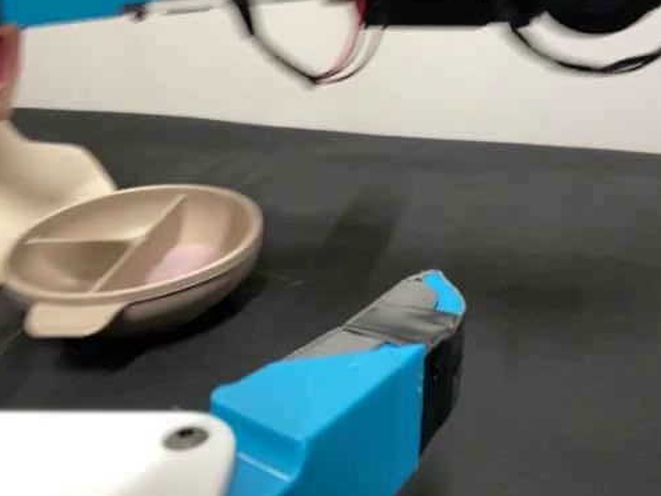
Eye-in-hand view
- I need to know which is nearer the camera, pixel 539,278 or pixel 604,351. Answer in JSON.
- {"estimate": "pixel 604,351"}
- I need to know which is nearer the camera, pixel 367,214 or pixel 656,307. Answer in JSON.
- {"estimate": "pixel 656,307"}
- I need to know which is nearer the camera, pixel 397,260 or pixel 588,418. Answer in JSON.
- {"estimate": "pixel 588,418"}
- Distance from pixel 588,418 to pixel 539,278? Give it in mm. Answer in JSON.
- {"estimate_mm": 128}
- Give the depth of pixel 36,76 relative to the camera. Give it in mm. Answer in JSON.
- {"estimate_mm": 852}
